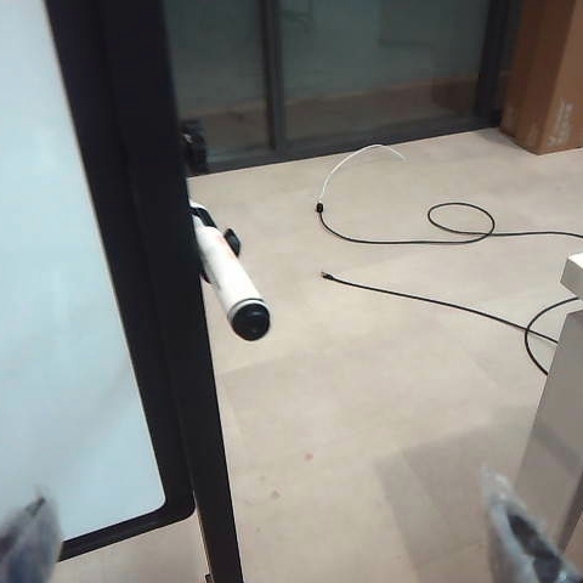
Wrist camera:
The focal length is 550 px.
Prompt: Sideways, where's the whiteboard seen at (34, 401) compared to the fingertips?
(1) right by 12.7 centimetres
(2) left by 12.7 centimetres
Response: 2

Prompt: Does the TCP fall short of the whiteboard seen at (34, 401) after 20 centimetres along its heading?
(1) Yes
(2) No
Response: 2

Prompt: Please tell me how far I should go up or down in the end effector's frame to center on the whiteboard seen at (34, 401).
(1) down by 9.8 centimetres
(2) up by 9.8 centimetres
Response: 1

